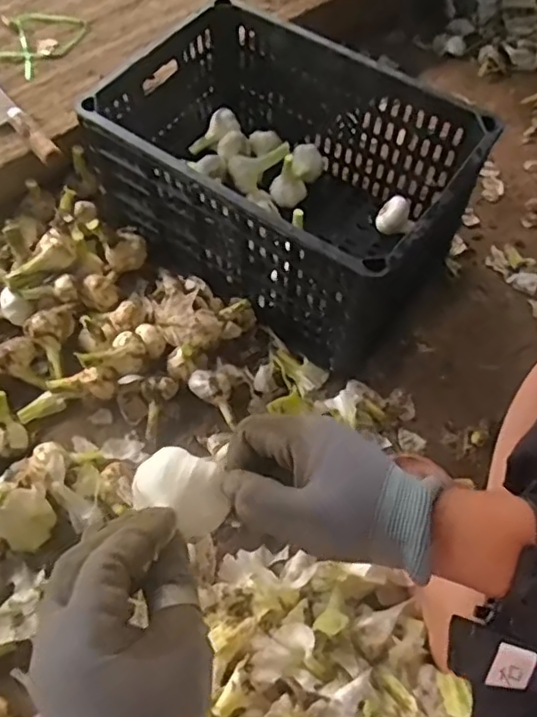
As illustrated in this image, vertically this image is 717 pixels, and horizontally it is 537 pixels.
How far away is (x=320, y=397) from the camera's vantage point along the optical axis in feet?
2.730

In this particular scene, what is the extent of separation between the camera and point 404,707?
23.85 inches

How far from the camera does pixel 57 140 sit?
895 mm

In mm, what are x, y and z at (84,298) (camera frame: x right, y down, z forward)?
(-257, -84, 860)

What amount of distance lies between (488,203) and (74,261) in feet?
2.152

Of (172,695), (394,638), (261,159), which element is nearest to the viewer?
(172,695)

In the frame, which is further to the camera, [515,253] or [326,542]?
[515,253]

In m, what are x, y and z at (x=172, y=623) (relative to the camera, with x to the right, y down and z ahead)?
(-0.044, 0.122, 0.282)

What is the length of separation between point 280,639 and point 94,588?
41.8cm

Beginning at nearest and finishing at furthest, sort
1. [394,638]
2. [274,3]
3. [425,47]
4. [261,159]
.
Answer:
1. [394,638]
2. [261,159]
3. [274,3]
4. [425,47]

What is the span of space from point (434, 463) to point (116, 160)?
553 mm

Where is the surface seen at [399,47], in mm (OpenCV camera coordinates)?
(251, -596, 1194)

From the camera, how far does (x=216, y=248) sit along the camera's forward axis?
2.646 feet

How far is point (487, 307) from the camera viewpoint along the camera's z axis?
91.5cm

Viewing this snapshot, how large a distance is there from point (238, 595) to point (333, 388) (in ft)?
0.967

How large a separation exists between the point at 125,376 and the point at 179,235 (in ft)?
0.691

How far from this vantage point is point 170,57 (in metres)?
0.849

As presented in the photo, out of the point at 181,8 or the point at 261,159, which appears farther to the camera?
the point at 181,8

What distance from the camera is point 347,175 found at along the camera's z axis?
966 mm

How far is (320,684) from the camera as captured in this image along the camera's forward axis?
616 millimetres

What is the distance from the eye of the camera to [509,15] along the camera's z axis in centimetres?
119.0

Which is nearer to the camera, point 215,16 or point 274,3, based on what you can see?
point 215,16

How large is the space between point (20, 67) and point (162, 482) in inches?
34.79
